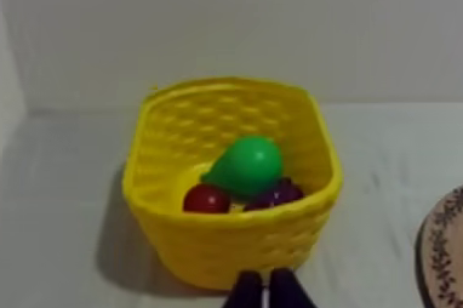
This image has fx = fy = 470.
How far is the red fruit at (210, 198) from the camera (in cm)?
48.0
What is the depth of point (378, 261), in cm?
44.4
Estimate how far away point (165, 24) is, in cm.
62.6
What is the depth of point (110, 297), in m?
0.411
